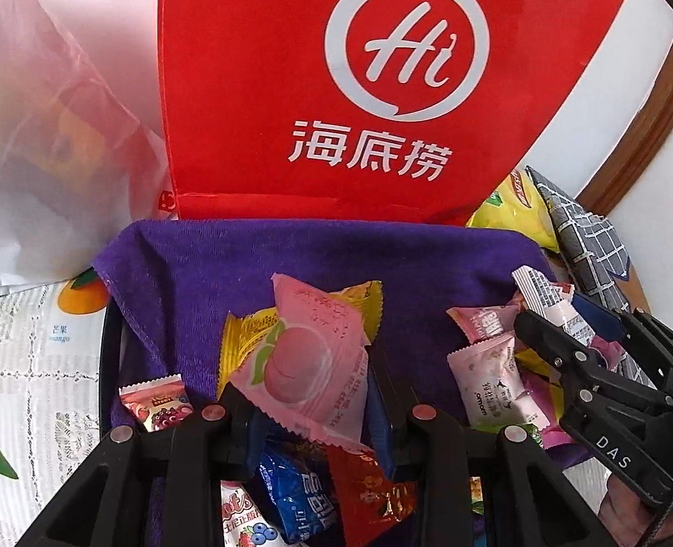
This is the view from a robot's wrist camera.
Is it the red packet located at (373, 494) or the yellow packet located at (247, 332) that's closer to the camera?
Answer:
the red packet
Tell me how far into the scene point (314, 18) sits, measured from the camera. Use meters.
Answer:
0.094 meters
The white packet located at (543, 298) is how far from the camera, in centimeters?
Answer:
14.1 centimeters
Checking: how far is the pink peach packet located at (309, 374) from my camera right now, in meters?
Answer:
0.091 meters
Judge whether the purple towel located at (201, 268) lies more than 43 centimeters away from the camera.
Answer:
no
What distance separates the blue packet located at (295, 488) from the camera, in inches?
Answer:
4.4 inches
